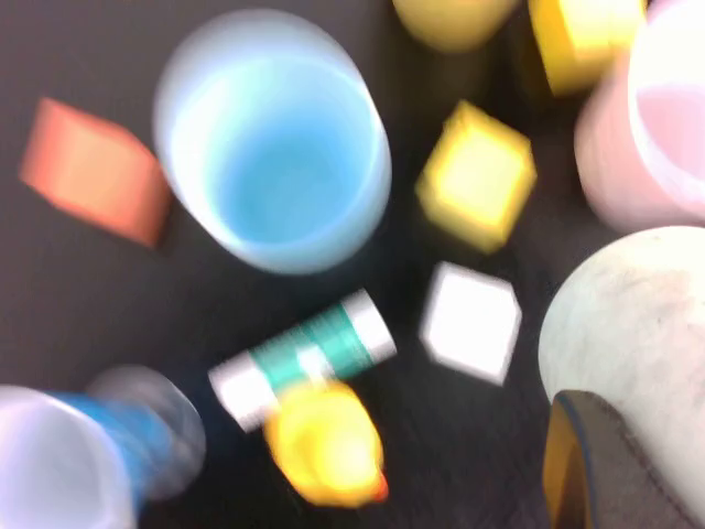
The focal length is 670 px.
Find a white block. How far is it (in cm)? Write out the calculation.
Pixel: (474, 313)
Endpoints: (456, 368), (485, 276)
Size in pixels = sqrt((485 - 456)^2 + (368 - 276)^2) = 96 px
Real size: about 4.9 cm
Depth = focal length * real size / size in pixels = 670 * 4.9 / 96 = 34.2 cm
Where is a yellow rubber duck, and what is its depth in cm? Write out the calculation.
Pixel: (322, 435)
Endpoints: (279, 467), (374, 428)
Size in pixels = sqrt((374 - 279)^2 + (467 - 428)^2) = 103 px
Real size: about 4.8 cm
Depth = focal length * real size / size in pixels = 670 * 4.8 / 103 = 31.2 cm
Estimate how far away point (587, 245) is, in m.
0.35
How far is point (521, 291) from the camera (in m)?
0.34
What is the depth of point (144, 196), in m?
0.30
